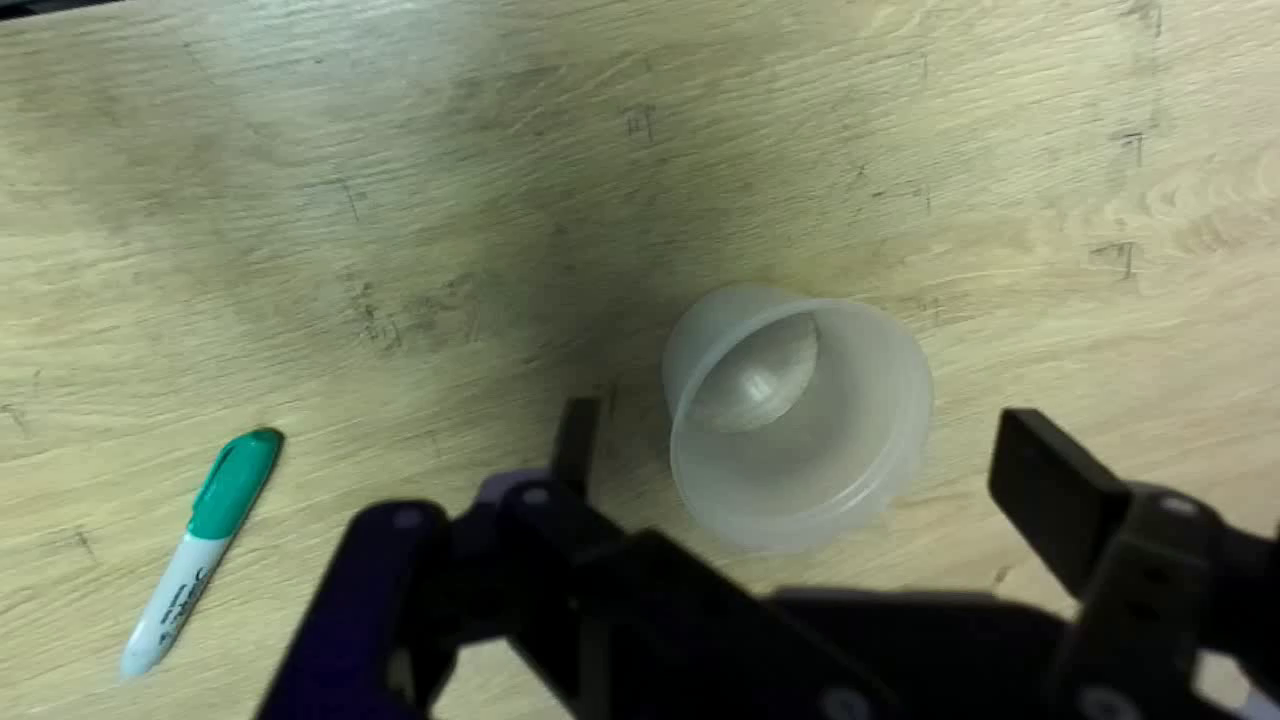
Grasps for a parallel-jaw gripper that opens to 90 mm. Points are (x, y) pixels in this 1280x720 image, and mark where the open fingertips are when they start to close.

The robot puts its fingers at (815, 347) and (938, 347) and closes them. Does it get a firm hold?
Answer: Yes

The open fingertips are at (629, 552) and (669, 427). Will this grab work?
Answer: No

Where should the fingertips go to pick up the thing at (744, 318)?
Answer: [[702, 554], [736, 432]]

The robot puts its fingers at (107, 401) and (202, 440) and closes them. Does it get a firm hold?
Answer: No

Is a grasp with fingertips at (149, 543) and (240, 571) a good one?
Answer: Yes

